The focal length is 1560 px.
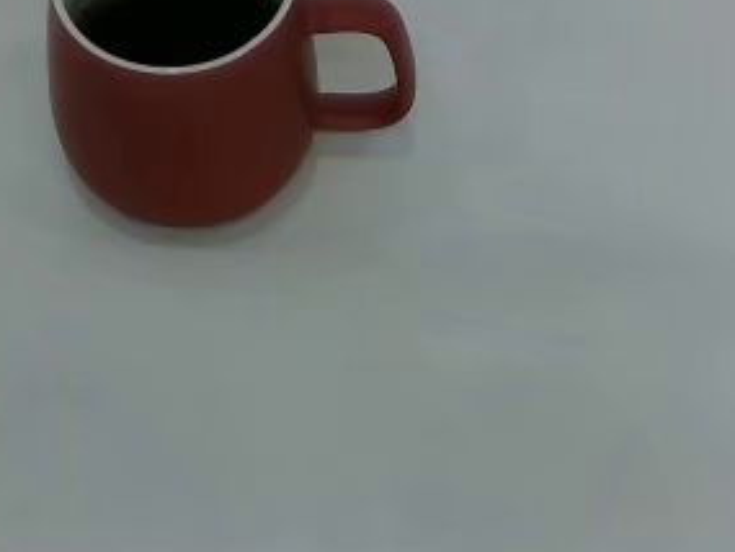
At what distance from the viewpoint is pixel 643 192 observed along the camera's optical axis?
57.4cm

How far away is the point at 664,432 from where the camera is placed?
52.5 cm

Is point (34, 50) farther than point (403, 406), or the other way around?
point (34, 50)

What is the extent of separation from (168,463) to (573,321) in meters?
0.147

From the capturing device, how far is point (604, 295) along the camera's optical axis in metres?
0.550

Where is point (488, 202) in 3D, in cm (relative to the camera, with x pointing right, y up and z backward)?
(4.3, 2.6, -56.6)

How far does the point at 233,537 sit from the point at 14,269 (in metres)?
0.125

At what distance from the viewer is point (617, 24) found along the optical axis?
0.613 metres

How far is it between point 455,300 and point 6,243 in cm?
15.8

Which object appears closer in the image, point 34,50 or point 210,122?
point 210,122

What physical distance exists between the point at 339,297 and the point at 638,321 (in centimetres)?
10.2

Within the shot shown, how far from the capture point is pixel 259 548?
492 mm

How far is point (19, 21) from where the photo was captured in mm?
593

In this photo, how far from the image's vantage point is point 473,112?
0.587 meters

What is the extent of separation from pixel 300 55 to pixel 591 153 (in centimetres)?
12.1

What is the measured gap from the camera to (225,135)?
1.680 ft

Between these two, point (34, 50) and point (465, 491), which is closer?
point (465, 491)

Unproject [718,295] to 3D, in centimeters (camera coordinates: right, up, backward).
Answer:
(12.0, -0.7, -55.4)

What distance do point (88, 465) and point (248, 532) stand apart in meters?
0.057

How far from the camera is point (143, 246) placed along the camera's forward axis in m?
0.546

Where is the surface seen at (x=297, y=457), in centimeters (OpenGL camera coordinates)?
(-2.3, -5.9, -50.9)
